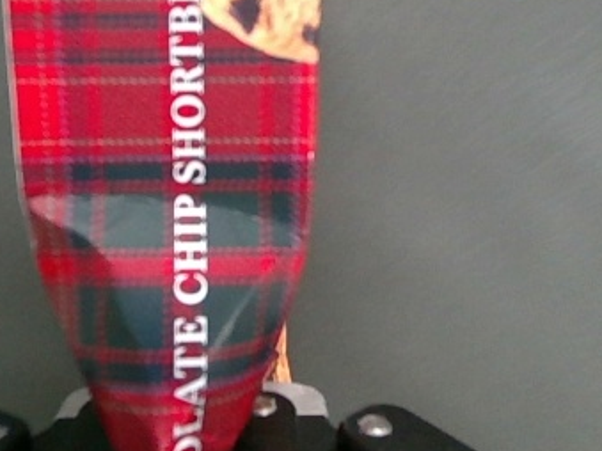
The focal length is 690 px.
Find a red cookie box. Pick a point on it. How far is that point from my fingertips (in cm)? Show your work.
Where the fingertips would meet: pixel (197, 345), depth ≈ 16.3 cm
Red cookie box: pixel (164, 132), depth ≈ 9.0 cm
Forward = object depth − fingertip depth = 9.0 − 16.3 = -7.3 cm
Right of the fingertips ≈ 0.1 cm
Down from the fingertips ≈ -5.1 cm
Total distance = √(forward² + right² + down²) = √((-7.3)² + 0.1² + (-5.1)²) = 8.9 cm
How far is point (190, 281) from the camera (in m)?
0.090
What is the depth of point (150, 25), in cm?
8.7
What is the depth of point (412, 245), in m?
0.175
